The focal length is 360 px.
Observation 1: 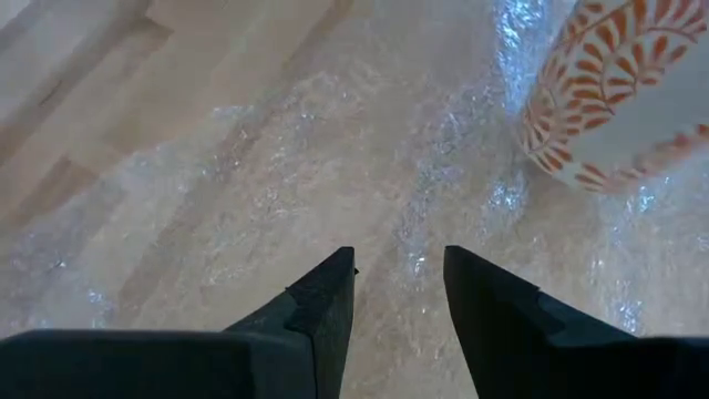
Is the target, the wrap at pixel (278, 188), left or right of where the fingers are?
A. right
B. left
B
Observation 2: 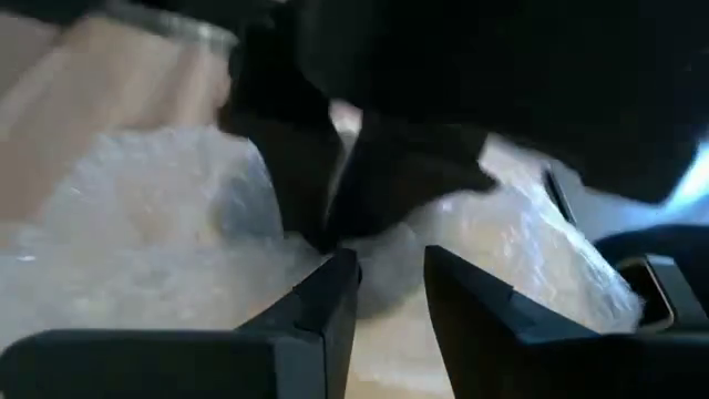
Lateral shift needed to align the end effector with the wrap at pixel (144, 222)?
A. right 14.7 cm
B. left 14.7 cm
B
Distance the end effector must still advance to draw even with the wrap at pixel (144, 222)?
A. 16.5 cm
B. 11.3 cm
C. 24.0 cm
B
